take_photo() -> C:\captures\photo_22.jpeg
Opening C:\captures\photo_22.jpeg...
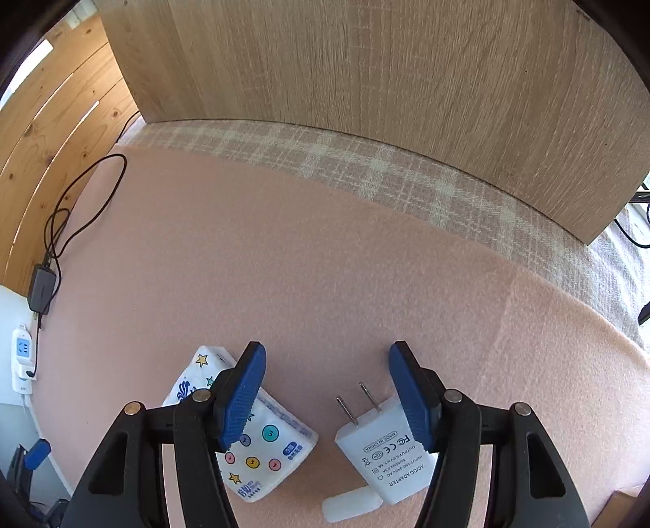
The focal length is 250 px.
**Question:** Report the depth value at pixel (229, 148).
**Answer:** About 188 mm.

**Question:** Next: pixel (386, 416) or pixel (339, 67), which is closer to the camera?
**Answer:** Pixel (386, 416) is closest.

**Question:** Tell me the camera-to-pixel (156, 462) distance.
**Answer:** The depth is 50 mm.

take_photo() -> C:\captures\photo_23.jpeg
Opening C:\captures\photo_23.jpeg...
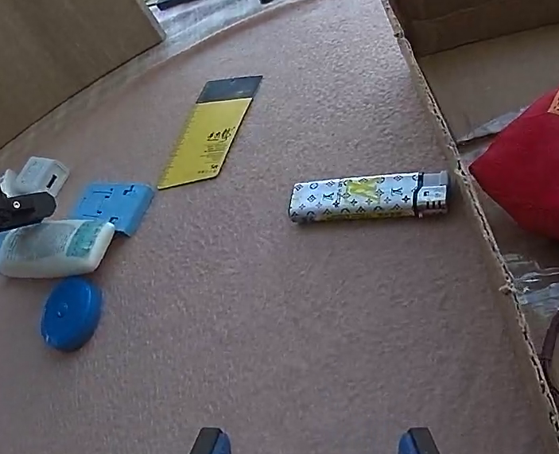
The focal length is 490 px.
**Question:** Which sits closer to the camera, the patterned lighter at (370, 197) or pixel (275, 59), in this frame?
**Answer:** Closer: the patterned lighter at (370, 197)

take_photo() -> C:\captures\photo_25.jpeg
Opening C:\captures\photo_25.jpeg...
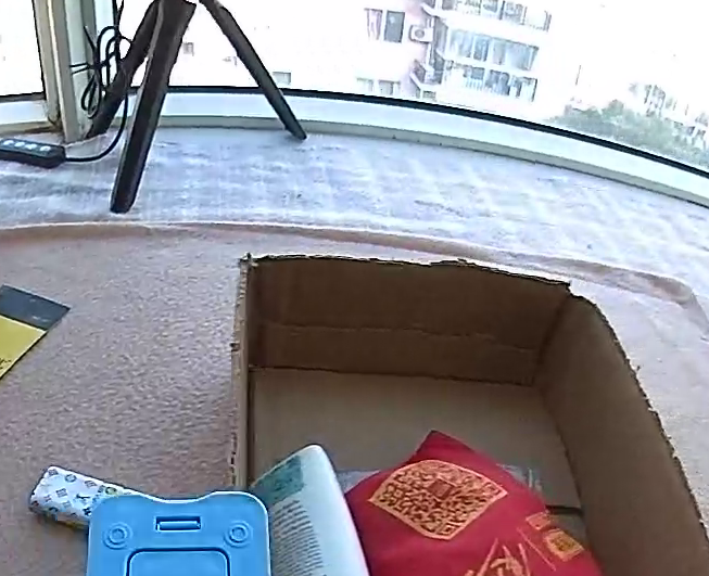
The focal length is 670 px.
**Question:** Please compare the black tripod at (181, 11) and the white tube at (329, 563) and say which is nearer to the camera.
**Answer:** That would be the white tube.

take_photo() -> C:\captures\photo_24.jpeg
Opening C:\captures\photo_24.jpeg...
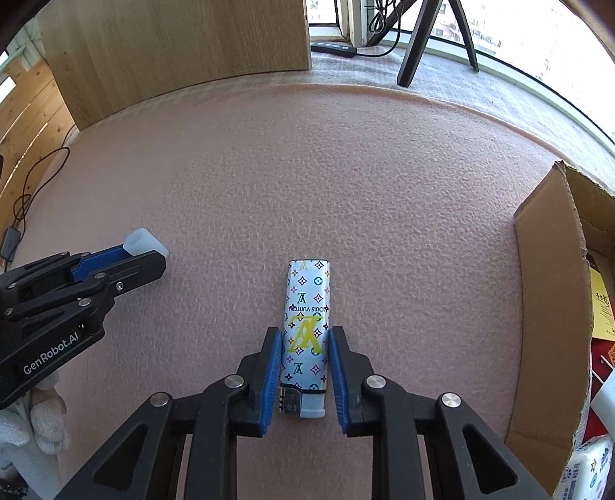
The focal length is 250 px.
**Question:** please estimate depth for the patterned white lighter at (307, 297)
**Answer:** About 123 mm.

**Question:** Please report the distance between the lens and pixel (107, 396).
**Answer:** It's roughly 117 mm from the lens.

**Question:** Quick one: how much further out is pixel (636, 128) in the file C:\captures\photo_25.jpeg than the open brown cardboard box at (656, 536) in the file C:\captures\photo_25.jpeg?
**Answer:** About 432 mm further away.

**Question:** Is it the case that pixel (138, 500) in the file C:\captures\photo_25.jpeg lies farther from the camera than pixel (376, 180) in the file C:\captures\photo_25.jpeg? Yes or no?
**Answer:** no

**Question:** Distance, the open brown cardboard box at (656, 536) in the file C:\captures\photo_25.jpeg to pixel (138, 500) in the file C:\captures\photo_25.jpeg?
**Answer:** Approximately 207 mm.

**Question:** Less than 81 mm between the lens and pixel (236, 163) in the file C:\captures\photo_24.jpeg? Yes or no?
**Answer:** no

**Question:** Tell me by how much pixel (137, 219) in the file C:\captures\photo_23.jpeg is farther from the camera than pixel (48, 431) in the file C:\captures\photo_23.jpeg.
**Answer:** 52 mm behind.

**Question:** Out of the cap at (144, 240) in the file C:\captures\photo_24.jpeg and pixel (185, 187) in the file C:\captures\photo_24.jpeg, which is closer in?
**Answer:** The cap at (144, 240) in the file C:\captures\photo_24.jpeg is the nearer one.

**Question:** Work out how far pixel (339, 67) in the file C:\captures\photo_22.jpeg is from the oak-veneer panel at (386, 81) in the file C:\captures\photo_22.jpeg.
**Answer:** I'd say 33 mm.

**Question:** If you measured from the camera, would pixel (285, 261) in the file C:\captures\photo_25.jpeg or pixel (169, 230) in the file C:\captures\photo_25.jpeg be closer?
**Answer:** Pixel (285, 261) in the file C:\captures\photo_25.jpeg is closest.

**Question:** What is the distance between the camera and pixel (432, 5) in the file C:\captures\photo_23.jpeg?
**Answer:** About 255 mm.

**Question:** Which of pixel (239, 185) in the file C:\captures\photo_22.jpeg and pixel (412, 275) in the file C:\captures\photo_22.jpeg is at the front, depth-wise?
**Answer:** Closer: pixel (412, 275) in the file C:\captures\photo_22.jpeg

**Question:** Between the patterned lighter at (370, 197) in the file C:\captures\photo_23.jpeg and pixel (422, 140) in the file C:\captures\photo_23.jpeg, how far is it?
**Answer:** About 50 mm, straight-line.

